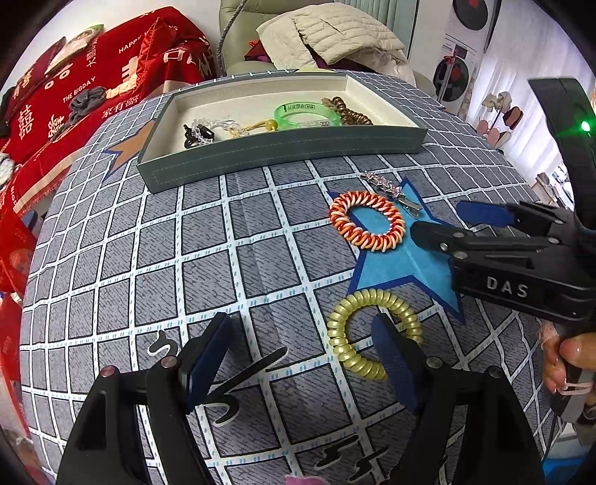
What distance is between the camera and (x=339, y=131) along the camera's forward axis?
0.592ft

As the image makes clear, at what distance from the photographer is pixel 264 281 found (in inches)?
5.38

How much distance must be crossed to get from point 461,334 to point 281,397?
120mm

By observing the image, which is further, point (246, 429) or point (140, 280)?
point (140, 280)

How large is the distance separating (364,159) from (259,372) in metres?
0.204

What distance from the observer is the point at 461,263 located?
3.50 inches

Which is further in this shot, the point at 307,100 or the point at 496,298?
the point at 307,100

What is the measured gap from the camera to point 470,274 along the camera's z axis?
88mm

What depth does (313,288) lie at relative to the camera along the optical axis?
0.444 ft

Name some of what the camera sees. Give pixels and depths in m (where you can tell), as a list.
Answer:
- sparkly star hair clip (391, 190): 0.178 m
- shallow grey-green tray (283, 149): 0.183 m
- gold spiral hair tie (358, 328)
- orange-and-white spiral tie (367, 220)

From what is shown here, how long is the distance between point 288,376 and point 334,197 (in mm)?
132

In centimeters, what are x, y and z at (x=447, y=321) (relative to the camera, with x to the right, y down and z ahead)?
(9.8, 4.4, 12.5)

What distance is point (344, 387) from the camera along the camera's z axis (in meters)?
0.106

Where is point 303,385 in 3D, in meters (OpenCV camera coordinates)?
(0.001, 0.067, 0.106)

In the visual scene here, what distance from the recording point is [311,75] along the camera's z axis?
29.1 cm

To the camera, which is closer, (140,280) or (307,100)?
(140,280)

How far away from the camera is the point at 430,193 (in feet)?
0.618

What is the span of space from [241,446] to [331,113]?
30.0 cm
